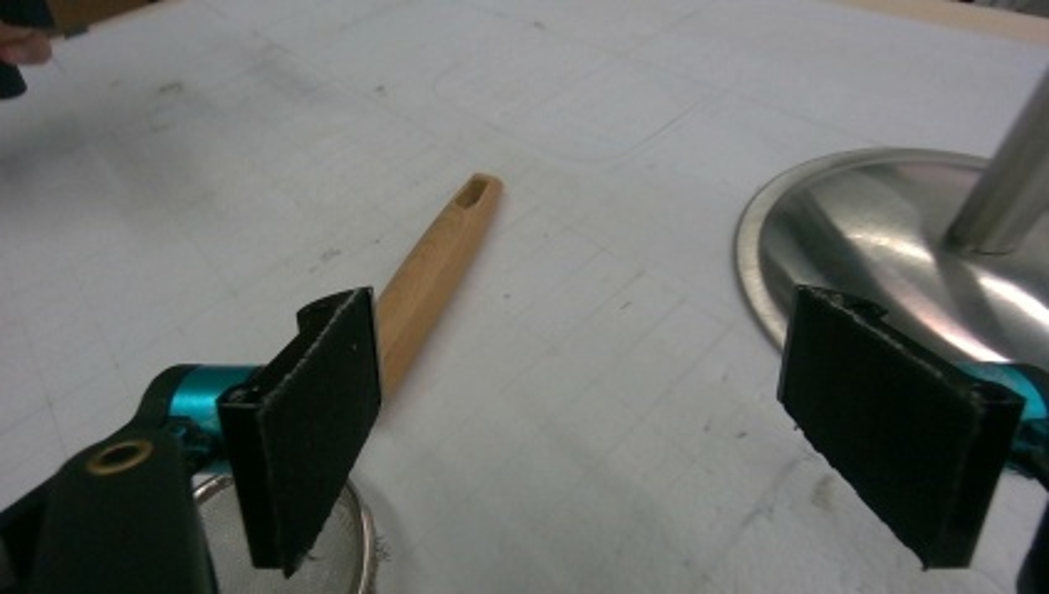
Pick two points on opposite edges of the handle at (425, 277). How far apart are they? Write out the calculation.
Real size ~ 2.2 cm
Edge pixels: (402, 264), (454, 294)
Apparent size = sqrt((454 - 402)**2 + (294 - 264)**2) = 60 px
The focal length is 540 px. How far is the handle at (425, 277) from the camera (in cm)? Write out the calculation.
Distance = focal length * real size / apparent size = 540 * 2.2 / 60 = 19.8 cm
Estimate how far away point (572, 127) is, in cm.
27.7
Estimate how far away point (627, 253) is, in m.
0.211
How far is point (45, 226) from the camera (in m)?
0.272
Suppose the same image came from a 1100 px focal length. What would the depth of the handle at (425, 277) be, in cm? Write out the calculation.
Distance = focal length * real size / apparent size = 1100 * 2.2 / 60 = 40.3 cm
